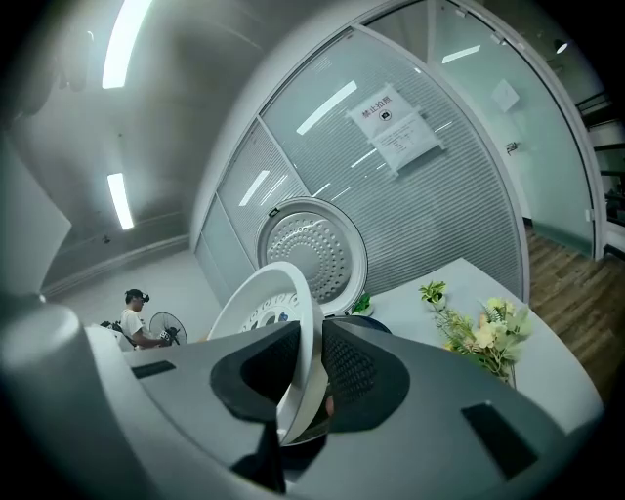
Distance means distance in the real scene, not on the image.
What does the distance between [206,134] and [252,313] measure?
231.6 cm

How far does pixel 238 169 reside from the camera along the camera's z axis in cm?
133.9

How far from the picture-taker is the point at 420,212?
0.699 meters

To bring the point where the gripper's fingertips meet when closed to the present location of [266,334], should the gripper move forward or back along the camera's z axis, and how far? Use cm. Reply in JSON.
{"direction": "back", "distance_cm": 2.5}

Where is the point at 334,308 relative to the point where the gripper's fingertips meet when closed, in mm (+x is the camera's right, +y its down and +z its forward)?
(58, 69, 190)

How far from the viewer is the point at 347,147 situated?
0.785m

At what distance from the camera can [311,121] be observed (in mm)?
828

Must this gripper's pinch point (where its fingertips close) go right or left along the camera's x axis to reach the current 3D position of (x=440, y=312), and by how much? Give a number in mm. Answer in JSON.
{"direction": "right", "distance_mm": 402}

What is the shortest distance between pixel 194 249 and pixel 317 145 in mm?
3354

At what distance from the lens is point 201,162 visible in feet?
5.297

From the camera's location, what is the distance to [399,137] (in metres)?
0.609

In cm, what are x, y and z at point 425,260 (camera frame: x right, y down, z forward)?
(68.8, 6.2, 75.3)

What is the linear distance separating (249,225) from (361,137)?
1.282 metres

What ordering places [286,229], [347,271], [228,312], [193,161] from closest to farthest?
1. [228,312]
2. [347,271]
3. [286,229]
4. [193,161]

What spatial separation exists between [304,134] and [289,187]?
1.345 feet

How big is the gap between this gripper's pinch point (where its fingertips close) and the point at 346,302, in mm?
199

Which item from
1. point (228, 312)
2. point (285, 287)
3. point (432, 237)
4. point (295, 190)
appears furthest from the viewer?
point (295, 190)

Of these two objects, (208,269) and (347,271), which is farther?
(208,269)

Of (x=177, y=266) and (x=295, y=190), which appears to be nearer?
(x=295, y=190)

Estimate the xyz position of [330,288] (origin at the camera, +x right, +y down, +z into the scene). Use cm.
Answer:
(4.2, 8.1, 30.3)

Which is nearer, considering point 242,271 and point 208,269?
point 242,271

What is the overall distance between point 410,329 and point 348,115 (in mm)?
1120

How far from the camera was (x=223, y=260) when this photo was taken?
2.107 metres

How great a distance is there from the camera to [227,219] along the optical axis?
1.700 m

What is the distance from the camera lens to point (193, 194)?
205.2cm

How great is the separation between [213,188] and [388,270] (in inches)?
86.23

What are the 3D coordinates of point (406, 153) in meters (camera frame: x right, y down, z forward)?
(0.519, -0.518, 0.628)
